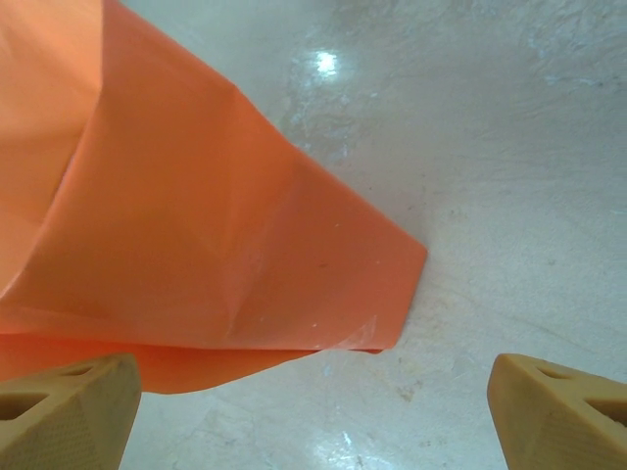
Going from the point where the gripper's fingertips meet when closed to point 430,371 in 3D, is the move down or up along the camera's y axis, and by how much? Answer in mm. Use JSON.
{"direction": "down", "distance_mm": 49}

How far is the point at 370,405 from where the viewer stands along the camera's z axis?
245 mm

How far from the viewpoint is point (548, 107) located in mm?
218

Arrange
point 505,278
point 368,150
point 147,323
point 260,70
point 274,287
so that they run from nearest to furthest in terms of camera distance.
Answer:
1. point 147,323
2. point 274,287
3. point 505,278
4. point 368,150
5. point 260,70

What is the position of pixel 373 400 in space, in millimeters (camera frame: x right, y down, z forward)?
(40, 107, 244)

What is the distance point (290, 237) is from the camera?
0.129 m

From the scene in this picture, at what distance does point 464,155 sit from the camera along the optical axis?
0.241m

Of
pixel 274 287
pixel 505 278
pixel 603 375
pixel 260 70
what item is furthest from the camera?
pixel 260 70

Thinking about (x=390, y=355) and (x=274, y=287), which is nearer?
(x=274, y=287)

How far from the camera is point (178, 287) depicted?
0.100m

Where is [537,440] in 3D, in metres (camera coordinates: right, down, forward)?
(0.044, 0.041, 0.075)

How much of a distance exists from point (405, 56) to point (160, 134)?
242 millimetres

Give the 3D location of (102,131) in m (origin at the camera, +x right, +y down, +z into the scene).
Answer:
(-0.042, -0.021, 0.078)

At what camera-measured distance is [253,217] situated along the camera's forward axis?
0.371 ft

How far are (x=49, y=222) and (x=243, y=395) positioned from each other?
0.265 meters

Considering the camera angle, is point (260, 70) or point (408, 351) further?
point (260, 70)

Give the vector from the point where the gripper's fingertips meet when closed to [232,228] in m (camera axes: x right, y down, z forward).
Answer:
(-0.023, -0.035, 0.013)

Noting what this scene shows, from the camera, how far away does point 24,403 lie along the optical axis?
0.073m

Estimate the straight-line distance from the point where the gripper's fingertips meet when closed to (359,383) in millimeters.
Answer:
174

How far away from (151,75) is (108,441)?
0.264 feet

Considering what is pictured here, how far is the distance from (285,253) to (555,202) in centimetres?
16.3

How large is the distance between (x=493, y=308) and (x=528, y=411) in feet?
0.490

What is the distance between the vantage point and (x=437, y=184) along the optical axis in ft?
0.812

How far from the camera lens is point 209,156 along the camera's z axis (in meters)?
0.098

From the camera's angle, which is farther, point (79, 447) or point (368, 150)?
point (368, 150)

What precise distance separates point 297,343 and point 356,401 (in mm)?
124

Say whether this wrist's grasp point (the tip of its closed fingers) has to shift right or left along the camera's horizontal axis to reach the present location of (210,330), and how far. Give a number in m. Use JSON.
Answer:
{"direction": "left", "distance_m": 0.030}
